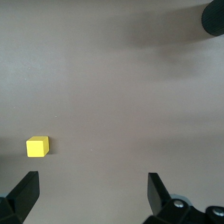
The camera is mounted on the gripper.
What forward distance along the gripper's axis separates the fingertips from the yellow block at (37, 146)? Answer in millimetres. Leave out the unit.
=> 360
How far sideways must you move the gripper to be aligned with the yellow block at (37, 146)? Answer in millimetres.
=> 185 left
